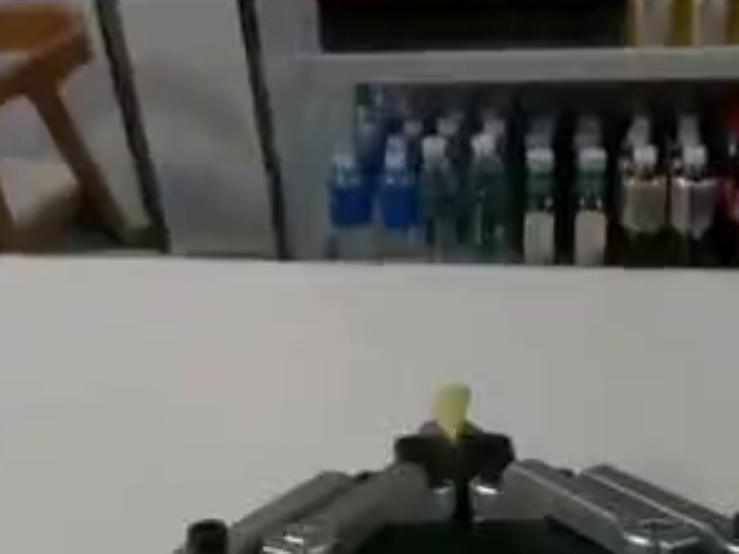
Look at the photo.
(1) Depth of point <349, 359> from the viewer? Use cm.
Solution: Approximately 39.3 centimeters.
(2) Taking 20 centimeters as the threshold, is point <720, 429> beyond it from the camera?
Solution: Yes.
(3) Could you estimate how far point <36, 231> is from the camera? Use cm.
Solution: Approximately 150.1 centimeters.
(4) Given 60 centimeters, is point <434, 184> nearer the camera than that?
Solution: No.
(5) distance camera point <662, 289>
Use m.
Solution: Approximately 0.415 meters.
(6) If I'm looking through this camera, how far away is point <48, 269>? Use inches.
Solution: Approximately 20.4 inches.
